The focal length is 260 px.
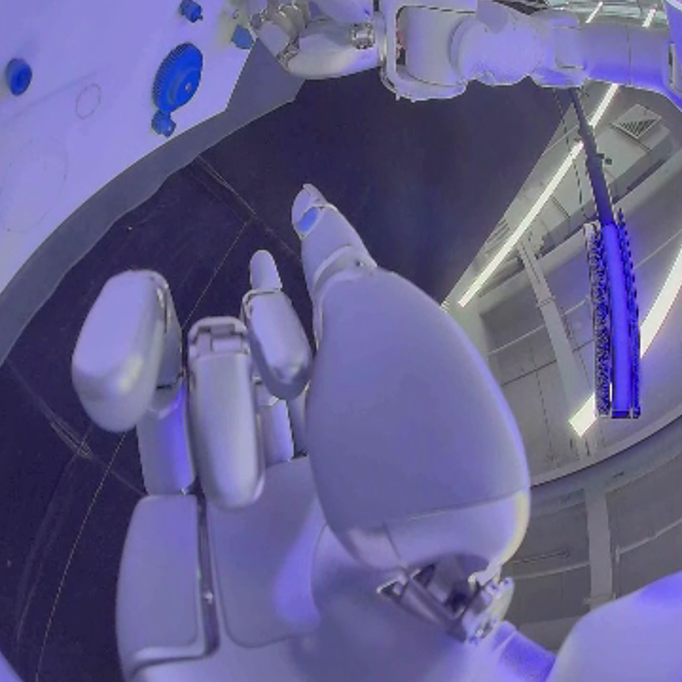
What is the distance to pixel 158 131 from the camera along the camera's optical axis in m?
0.186

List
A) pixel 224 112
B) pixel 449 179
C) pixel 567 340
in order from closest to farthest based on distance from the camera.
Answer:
pixel 224 112
pixel 449 179
pixel 567 340

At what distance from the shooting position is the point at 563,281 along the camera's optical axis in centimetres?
211.6

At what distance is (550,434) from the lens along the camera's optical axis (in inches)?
74.35

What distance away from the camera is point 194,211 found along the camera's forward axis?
775mm

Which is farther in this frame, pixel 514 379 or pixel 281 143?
pixel 514 379

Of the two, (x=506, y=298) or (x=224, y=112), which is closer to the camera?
(x=224, y=112)

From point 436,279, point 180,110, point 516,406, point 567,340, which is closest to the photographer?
point 180,110

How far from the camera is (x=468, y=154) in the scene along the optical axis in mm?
955

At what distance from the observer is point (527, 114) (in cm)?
85.8

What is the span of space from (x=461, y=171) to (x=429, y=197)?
19.2 centimetres

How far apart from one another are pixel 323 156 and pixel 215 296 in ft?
1.988

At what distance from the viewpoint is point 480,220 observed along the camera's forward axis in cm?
113.7

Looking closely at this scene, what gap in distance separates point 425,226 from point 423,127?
370mm

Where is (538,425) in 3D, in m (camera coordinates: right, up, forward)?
(1.888, -0.702, 2.004)

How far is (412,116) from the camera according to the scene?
0.855 metres

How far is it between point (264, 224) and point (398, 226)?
0.606m

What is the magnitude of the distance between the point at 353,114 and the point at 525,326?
8.387ft

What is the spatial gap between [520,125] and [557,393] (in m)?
2.060

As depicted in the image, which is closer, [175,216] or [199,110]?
[199,110]

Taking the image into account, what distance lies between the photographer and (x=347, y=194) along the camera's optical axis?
100.8cm

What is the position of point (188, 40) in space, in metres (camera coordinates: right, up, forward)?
(-0.146, 0.221, 0.144)

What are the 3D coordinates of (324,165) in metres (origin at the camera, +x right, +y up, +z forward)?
(-0.065, 0.566, 0.932)
